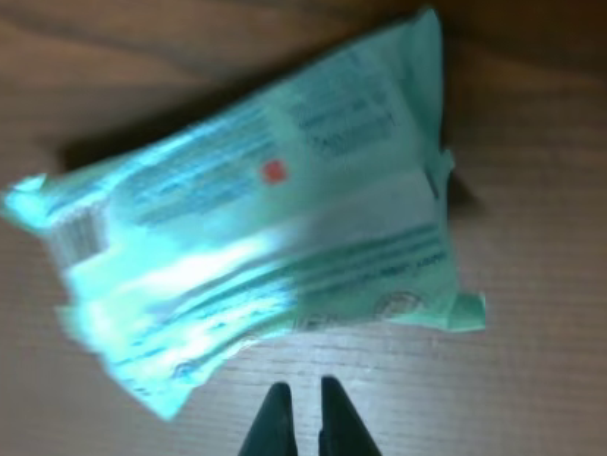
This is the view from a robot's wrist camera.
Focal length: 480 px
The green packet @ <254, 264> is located 3.8 centimetres from the end effector's fingertips.
